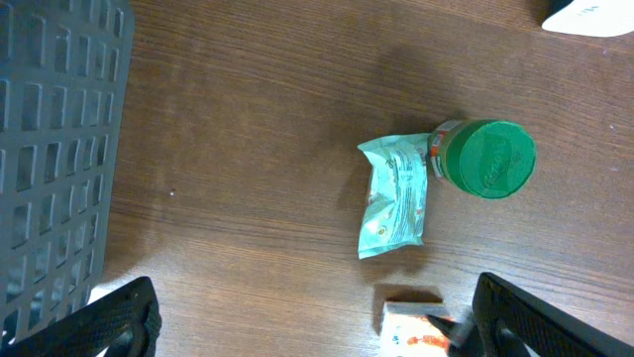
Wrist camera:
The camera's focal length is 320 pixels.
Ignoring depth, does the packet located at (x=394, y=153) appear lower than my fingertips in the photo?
no
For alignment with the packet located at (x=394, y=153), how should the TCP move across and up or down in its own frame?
right by 7.1 cm and down by 3.7 cm
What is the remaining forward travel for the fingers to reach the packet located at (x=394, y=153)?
20.7 cm
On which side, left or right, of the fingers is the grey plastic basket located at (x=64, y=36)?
left
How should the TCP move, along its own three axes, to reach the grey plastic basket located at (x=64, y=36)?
left by 16.9 cm, up by 6.4 cm and forward by 16.2 cm
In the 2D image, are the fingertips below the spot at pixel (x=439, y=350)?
no
